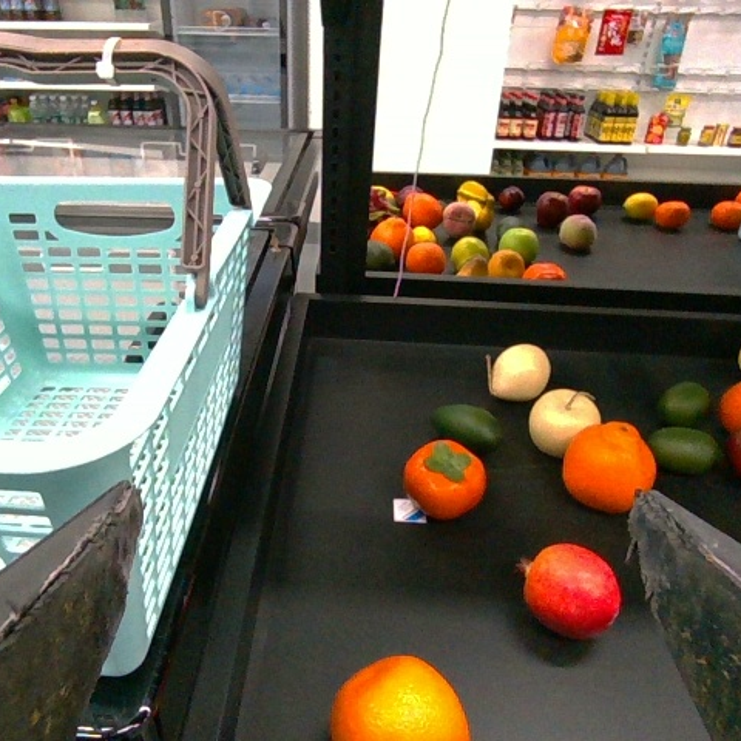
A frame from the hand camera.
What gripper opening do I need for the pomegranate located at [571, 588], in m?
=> ~0.080m
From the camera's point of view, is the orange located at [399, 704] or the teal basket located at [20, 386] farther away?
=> The teal basket
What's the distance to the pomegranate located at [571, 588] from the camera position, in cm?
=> ~52.1cm
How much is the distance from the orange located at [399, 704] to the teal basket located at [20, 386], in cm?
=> ~42.6cm
